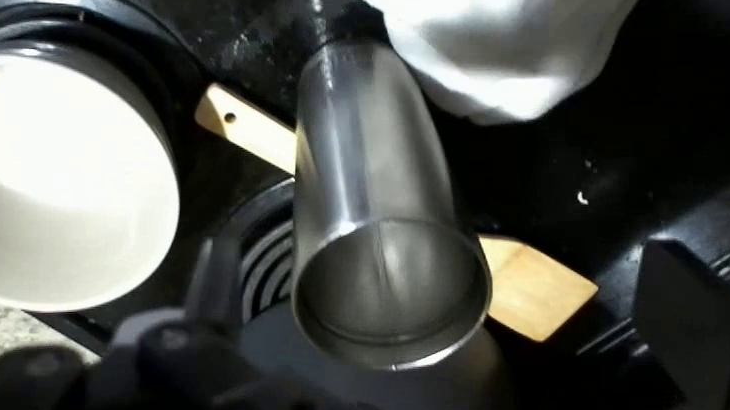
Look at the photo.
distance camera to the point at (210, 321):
123 mm
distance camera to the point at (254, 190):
482 mm
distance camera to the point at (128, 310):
532 mm
